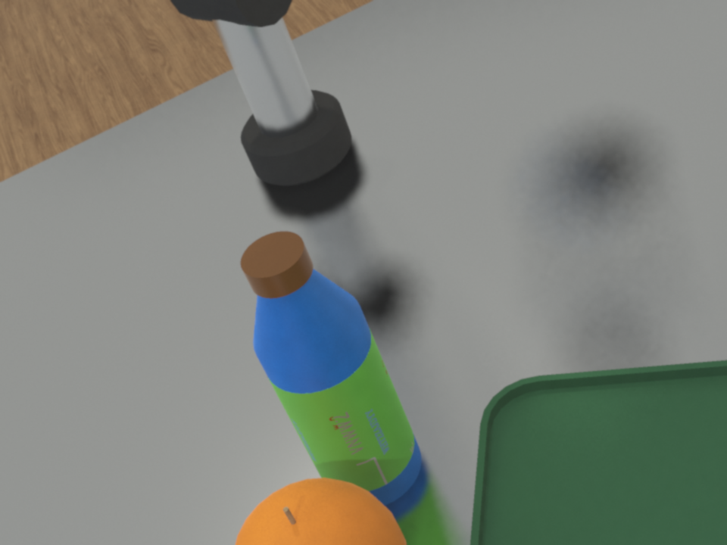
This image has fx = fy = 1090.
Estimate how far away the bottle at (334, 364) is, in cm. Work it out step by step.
Real size ≈ 5.2 cm
Edges: (277, 394), (375, 344)
Size in the image = √((375 - 277)² + (394 - 344)²) = 110 px
Depth = focal length × real size / size in the image = 1090 × 5.2 / 110 = 51.5 cm
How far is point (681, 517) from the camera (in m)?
0.507
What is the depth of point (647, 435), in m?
0.545
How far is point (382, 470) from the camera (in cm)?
54.9
